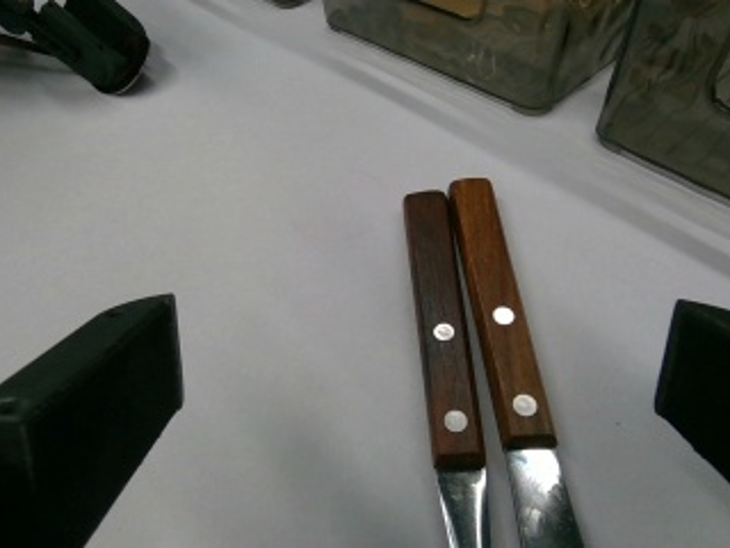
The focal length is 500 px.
Operator: Exceeds 0.03 m in width: the handle at column 452, row 416? True or false?
Robot: False.
